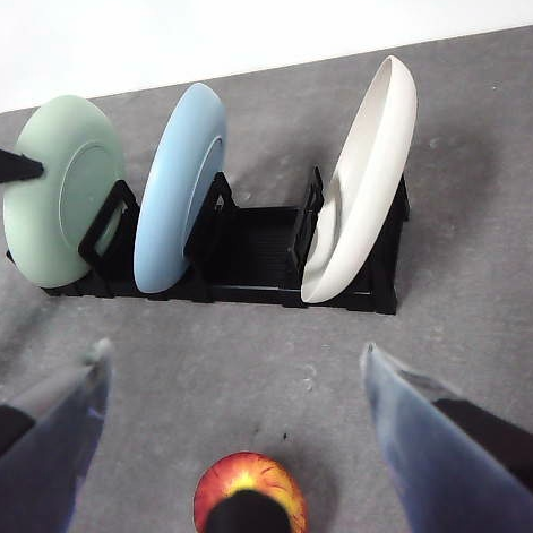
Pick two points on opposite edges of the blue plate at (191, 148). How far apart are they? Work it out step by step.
Actual size: about 18.2 cm
Edge pixels: (143, 291), (212, 92)
Size in the image = sqrt((212 - 143)^2 + (291 - 92)^2) = 211 px
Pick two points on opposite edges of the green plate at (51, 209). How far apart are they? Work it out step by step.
Actual size: about 18.3 cm
Edge pixels: (26, 277), (91, 104)
Size in the image = sqrt((91 - 26)^2 + (277 - 104)^2) = 185 px
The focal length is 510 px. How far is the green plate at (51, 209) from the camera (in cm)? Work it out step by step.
Distance = focal length * actual size / size in the image = 510 * 18.3 / 185 = 50.4 cm
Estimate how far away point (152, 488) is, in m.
0.41
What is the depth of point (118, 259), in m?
0.58
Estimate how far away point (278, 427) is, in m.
0.41
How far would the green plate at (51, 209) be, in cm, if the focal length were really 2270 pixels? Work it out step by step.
Distance = focal length * actual size / size in the image = 2270 * 18.3 / 185 = 224.5 cm
